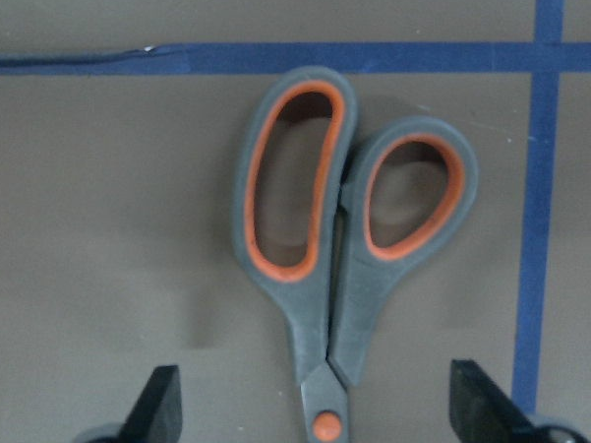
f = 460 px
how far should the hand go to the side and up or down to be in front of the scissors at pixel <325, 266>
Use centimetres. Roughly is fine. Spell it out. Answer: Right: zero centimetres / up: four centimetres
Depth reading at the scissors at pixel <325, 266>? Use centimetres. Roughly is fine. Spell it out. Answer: Fifteen centimetres
